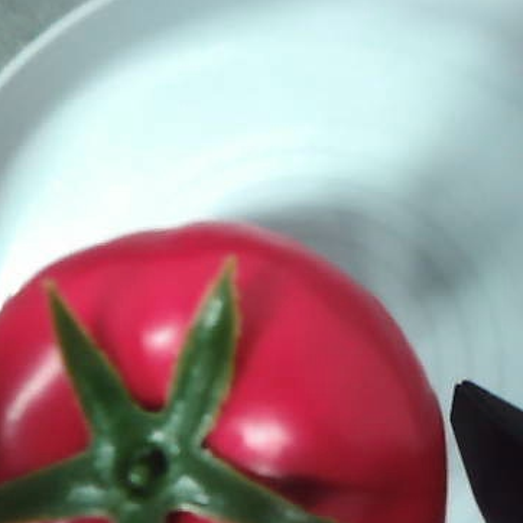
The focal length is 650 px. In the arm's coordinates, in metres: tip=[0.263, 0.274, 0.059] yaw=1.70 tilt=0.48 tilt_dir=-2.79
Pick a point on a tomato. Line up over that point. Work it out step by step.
Tomato: at (324, 416)
Going straight down, the gripper lands at: (217, 404)
Error right in the picture ≈ 0.018 m
Error up in the picture ≈ 0.005 m
Picture right, in the arm's axes = (cos(yaw), sin(yaw)) = (cos(1.70), sin(1.70)) = (-0.129, 0.992)
Picture up, in the arm's axes = (-sin(yaw), cos(yaw)) = (-0.992, -0.129)
Move = error right · picture right + error up · picture up = 0.018 · (-0.129, 0.992) + 0.005 · (-0.992, -0.129) = (-0.007, 0.017) m
Goal = tip + move = (0.263, 0.274) + (-0.007, 0.017) = (0.256, 0.291) m
Distance to move = √((-0.007)² + 0.017²) = 0.018 m
Lined up before moving (within 0.02 m)? 0.018 < 0.02, so yes
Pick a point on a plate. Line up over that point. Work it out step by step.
Plate: at (398, 104)
Going straight down, the gripper lands at: (217, 404)
Error right in the picture ≈ 0.039 m
Error up in the picture ≈ 0.065 m
Picture right, in the arm's axes = (cos(yaw), sin(yaw)) = (cos(1.70), sin(1.70)) = (-0.129, 0.992)
Picture up, in the arm's axes = (-sin(yaw), cos(yaw)) = (-0.992, -0.129)
Move = error right · picture right + error up · picture up = 0.039 · (-0.129, 0.992) + 0.065 · (-0.992, -0.129) = (-0.070, 0.030) m
Goal = tip + move = (0.263, 0.274) + (-0.070, 0.030) = (0.193, 0.304) m
Distance to move = √((-0.070)² + 0.030²) = 0.076 m
Lined up before moving (within 0.02 m)? 0.076 ≥ 0.02, so no
